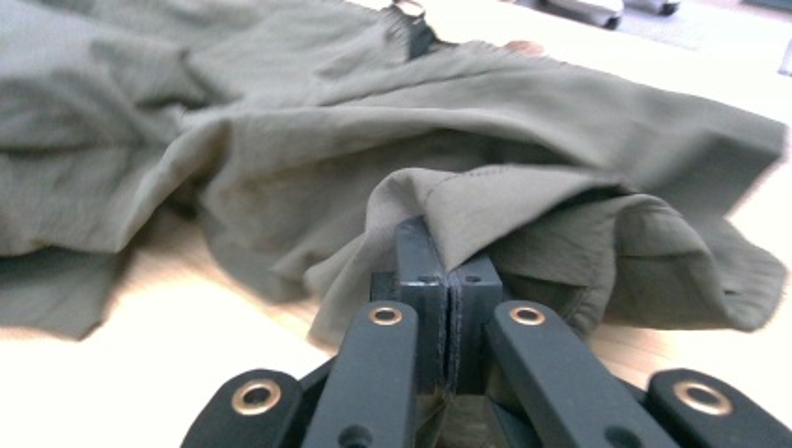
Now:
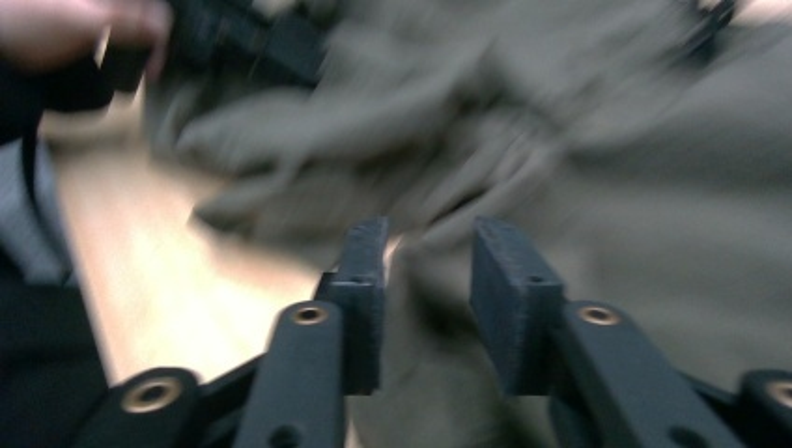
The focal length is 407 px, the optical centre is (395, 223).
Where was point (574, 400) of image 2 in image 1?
on the gripper
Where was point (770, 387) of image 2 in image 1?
on the gripper
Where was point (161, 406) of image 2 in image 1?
on the gripper
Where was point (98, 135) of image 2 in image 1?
out of view
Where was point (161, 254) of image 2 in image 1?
out of view
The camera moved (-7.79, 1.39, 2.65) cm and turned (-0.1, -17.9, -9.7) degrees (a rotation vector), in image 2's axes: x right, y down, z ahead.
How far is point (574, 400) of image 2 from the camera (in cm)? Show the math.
Same point in image 1: it moves with the camera, so can't triangulate
Depth by eye ≈ 6.6 cm
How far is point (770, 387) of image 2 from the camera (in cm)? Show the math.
Same point in image 1: it moves with the camera, so can't triangulate
Depth by eye ≈ 6.1 cm
